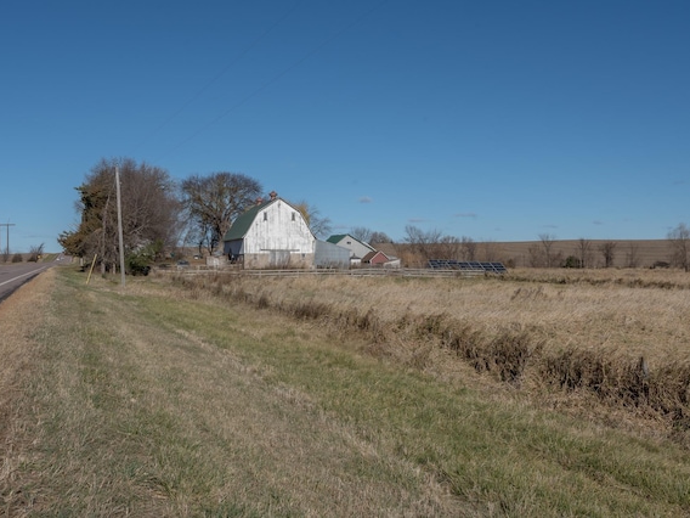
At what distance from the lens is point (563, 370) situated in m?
11.2

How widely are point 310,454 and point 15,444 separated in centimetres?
302

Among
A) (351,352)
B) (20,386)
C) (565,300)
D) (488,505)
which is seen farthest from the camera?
(565,300)

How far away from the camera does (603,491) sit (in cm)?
612

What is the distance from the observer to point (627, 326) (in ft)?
56.0

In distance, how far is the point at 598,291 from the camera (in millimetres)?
32135

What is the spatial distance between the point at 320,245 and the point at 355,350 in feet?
174

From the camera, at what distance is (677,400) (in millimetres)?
9535

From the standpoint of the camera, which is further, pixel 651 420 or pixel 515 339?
pixel 515 339

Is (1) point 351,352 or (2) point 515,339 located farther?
(1) point 351,352

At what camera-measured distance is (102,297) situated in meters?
24.7

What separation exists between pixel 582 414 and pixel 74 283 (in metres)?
29.2

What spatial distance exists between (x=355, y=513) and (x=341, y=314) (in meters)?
13.9

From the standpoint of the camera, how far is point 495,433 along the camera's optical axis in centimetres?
798

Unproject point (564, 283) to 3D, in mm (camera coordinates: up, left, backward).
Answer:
(-1856, -16301, -43301)

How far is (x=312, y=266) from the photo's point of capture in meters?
60.2

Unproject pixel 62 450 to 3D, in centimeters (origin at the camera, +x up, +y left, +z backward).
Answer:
(-154, 227, -464)

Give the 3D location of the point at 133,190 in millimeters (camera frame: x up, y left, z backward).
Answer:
(7171, 22175, -60393)

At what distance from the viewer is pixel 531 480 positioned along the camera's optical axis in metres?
6.13

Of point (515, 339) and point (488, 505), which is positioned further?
point (515, 339)

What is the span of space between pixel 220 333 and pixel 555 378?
30.7 ft

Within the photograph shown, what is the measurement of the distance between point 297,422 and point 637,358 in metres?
7.38

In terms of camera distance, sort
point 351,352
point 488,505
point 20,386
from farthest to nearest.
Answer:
point 351,352
point 20,386
point 488,505
